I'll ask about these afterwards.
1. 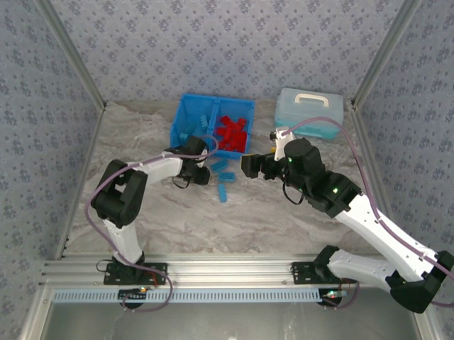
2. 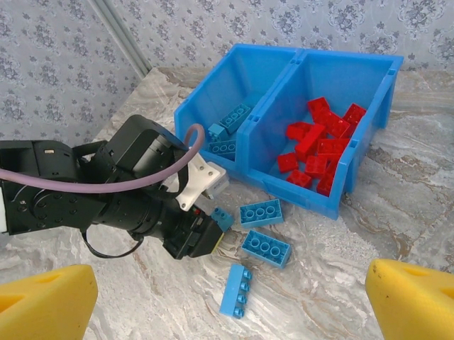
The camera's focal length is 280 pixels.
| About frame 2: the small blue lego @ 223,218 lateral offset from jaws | 8 mm to the left |
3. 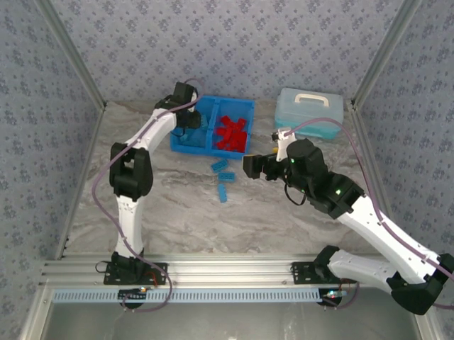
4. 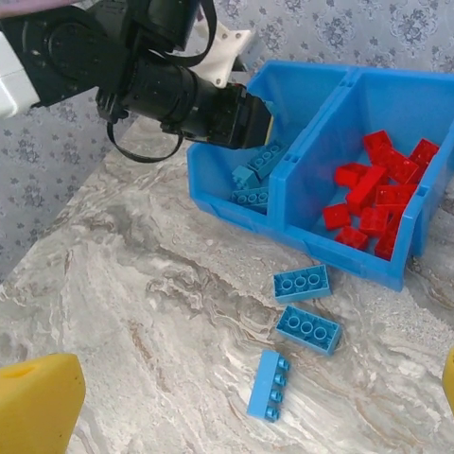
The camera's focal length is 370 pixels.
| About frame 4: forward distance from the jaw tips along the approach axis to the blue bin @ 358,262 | 262 mm |
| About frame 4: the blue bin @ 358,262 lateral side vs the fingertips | right |
